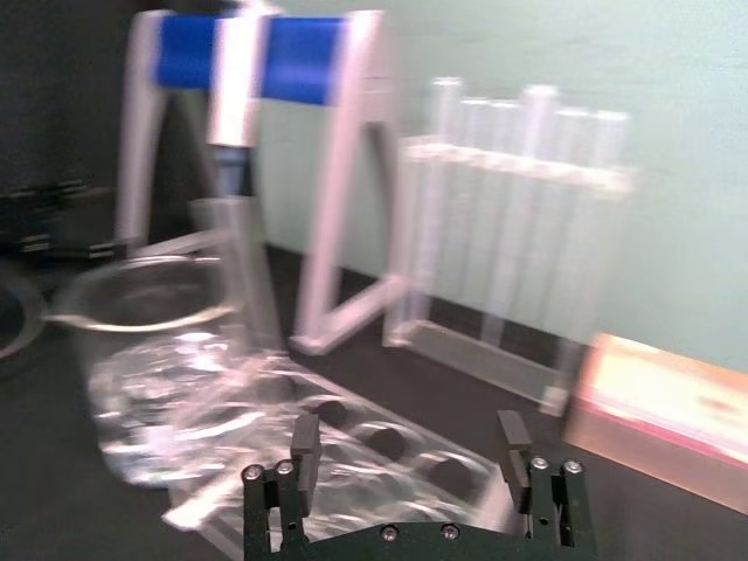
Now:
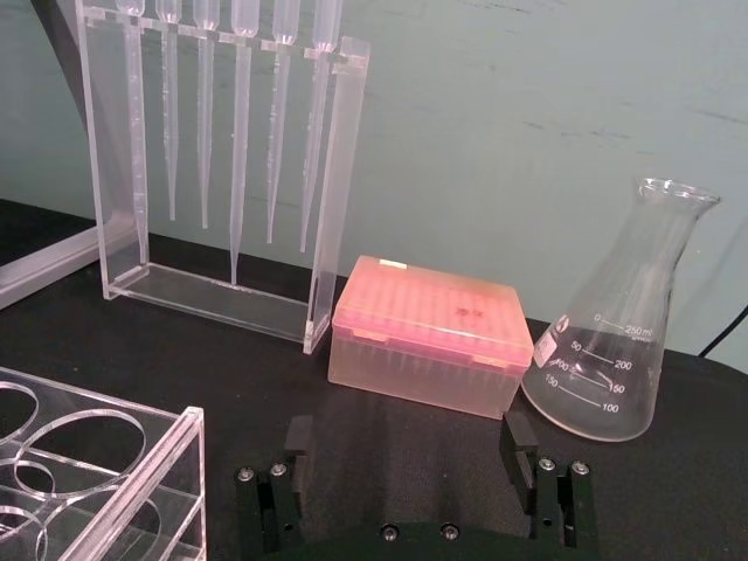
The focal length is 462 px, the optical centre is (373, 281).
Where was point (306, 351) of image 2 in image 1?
[550, 413]
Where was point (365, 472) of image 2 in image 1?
[605, 529]
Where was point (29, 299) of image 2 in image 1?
[341, 340]
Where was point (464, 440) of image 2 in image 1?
[704, 525]
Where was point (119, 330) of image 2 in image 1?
[403, 372]
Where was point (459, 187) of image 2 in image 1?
[700, 251]
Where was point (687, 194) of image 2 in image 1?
out of view
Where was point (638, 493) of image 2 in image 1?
out of view
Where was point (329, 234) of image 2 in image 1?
[578, 318]
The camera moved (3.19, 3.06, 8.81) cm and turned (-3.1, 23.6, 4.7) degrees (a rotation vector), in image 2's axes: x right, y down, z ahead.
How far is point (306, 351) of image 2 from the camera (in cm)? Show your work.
Match in image 1: (550, 413)
Lens distortion: small
Without the rotation = (550, 413) rotated by (3.1, -23.6, -4.7) degrees = (359, 372)
Shift in x = 359 - 306 = 53 px
Pixels from centre = 359 - 373 = -14 px
Depth = (focal length * move right - pixels from centre * move ahead) / shift = (462 * 3.19 - (-14) * 8.81) / 53 = (1473.78 - (-123.34)) / 53 = 1597.12 / 53 = 30.1 cm
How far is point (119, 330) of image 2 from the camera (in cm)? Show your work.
Match in image 1: (403, 372)
Lens distortion: small
Without the rotation = (403, 372) rotated by (3.1, -23.6, -4.7) degrees = (214, 356)
Shift in x = 214 - 119 = 95 px
Pixels from centre = 214 - 373 = -159 px
Depth = (focal length * move right - pixels from centre * move ahead) / shift = (462 * 3.19 - (-159) * 8.81) / 95 = (1473.78 - (-1400.79)) / 95 = 2874.57 / 95 = 30.3 cm
